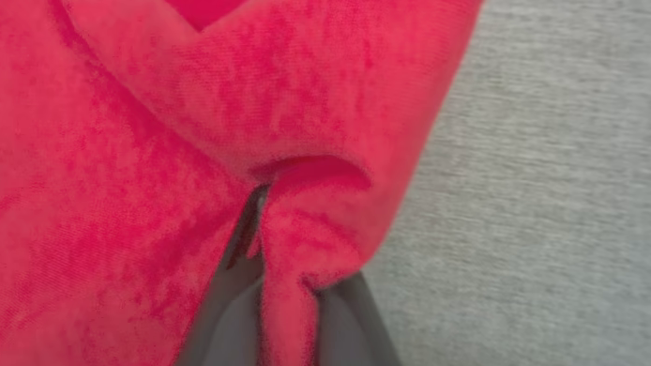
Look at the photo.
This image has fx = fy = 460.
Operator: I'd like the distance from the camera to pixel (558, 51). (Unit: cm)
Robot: 12.7 cm
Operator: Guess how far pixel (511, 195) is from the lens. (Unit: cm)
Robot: 12.9 cm
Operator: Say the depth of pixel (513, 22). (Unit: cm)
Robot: 12.8 cm
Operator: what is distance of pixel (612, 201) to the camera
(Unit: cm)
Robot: 12.7 cm
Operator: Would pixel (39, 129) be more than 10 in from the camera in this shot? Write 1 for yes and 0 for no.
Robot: 0
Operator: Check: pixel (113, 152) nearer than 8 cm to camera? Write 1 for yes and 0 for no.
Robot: 0
